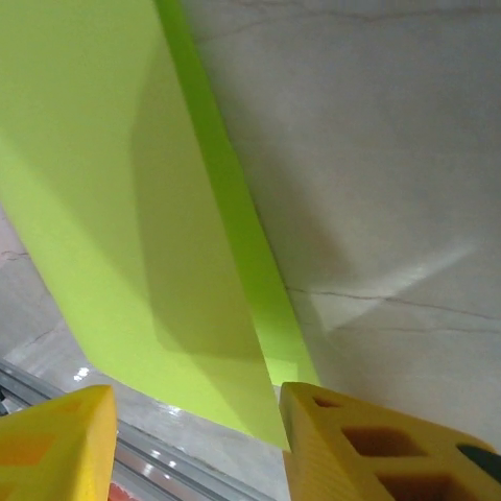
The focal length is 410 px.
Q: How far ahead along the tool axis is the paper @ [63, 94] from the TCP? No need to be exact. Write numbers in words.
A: Twenty-seven millimetres
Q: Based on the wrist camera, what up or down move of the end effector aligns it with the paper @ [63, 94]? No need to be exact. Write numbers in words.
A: Sixty-four millimetres up
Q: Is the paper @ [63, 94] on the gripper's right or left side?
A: Left
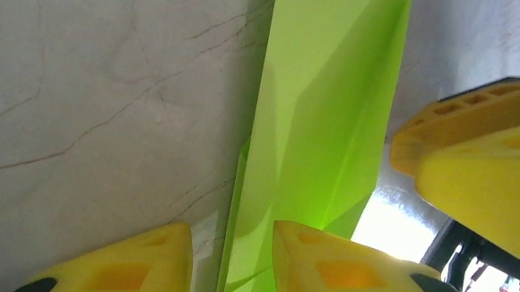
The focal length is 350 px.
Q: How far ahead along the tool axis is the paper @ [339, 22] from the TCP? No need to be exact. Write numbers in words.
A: Forty-five millimetres
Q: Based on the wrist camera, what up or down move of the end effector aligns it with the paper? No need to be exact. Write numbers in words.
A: Forty-seven millimetres up
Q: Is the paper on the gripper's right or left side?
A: Right
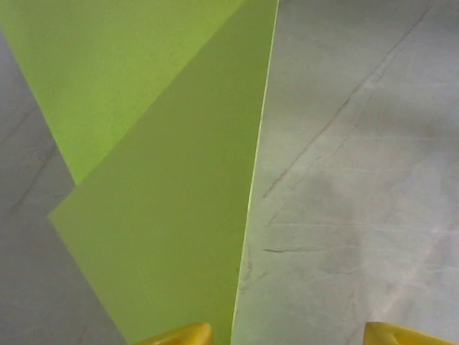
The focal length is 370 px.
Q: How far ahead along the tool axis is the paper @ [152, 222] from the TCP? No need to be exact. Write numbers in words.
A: Thirty-eight millimetres
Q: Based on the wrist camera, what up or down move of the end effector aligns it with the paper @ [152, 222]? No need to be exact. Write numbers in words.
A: Fourteen millimetres up
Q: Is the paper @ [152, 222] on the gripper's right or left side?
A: Left
